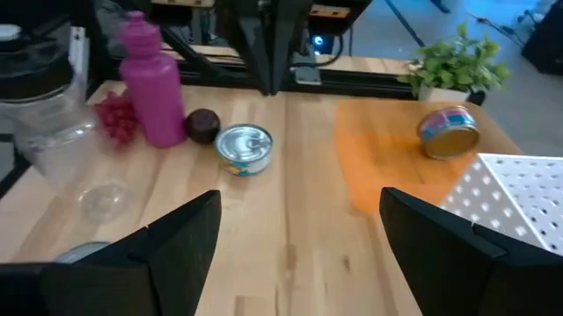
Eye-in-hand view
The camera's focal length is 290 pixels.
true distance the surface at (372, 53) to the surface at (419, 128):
243.5 centimetres
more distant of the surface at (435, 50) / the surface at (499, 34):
the surface at (499, 34)
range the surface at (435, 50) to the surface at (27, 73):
55.4 centimetres
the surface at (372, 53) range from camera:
264.9 centimetres
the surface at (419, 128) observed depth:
47.3 centimetres
